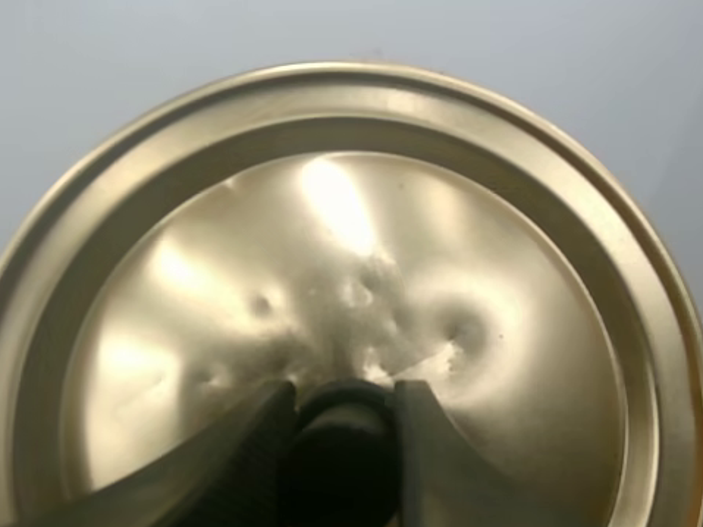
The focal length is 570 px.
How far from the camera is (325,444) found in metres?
0.11

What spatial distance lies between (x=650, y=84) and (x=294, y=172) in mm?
496

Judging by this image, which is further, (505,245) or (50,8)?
(50,8)

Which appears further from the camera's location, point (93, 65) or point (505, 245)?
point (93, 65)

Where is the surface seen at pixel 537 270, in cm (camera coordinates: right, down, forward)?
(4.6, 0.2, 13.6)

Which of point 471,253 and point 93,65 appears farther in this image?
point 93,65

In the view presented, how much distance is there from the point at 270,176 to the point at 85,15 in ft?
1.10

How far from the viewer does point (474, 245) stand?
0.453 feet

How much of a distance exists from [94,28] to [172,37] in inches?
1.94

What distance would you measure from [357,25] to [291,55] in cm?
5.7

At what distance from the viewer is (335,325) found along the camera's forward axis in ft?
0.46

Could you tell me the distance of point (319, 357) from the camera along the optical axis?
141 mm

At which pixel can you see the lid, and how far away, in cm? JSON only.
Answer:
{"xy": [369, 250], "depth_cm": 14.2}

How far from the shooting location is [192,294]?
14.6 centimetres

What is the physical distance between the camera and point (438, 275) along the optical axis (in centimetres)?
13.9

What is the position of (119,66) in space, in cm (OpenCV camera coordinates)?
(-16.0, -13.7, 41.1)

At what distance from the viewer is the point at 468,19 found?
463 mm

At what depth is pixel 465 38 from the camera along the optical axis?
0.47 metres
